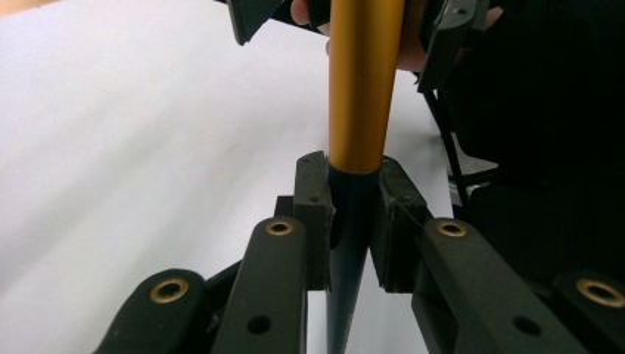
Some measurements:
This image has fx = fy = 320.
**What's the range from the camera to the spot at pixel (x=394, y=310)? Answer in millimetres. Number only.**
207

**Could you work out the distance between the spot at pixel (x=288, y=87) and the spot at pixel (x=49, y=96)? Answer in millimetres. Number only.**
222

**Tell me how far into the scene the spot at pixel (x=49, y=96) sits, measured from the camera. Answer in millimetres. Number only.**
270

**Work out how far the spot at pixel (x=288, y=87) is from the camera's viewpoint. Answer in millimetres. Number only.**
369

